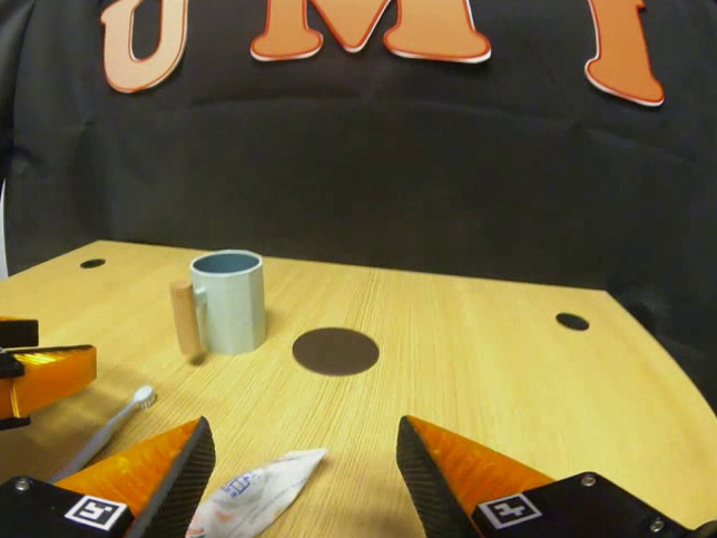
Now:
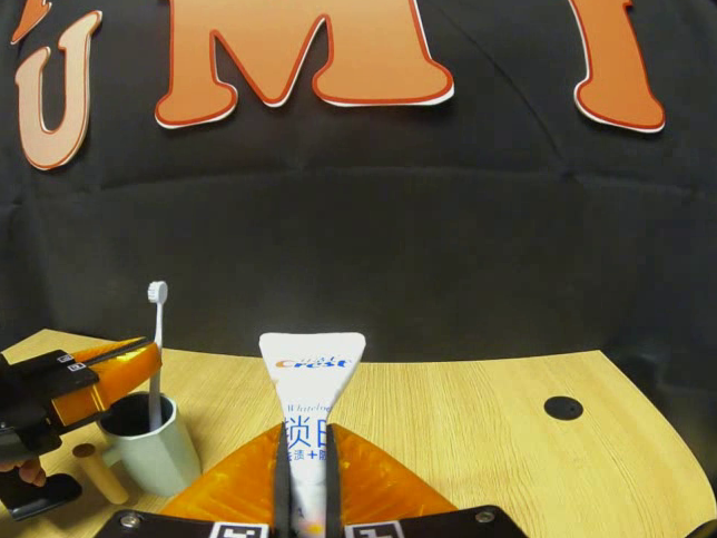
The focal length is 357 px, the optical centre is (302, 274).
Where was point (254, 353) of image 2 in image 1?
[307, 257]
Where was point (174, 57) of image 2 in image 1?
[270, 8]
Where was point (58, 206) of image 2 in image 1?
[139, 122]
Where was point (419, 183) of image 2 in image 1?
[461, 119]
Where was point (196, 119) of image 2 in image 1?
[286, 55]
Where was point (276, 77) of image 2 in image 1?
[356, 30]
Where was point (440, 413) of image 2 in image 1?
[467, 308]
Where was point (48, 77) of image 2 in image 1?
[140, 17]
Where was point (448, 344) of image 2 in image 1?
[475, 260]
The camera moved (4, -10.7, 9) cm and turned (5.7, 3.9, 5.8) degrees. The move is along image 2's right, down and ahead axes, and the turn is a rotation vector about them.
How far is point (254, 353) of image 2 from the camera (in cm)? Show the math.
In image 1: (307, 257)
Lens distortion: too large to triangulate
Estimated depth ~ 53.2 cm
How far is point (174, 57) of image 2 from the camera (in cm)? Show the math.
In image 1: (270, 8)
Lens distortion: too large to triangulate
Estimated depth ~ 36.9 cm
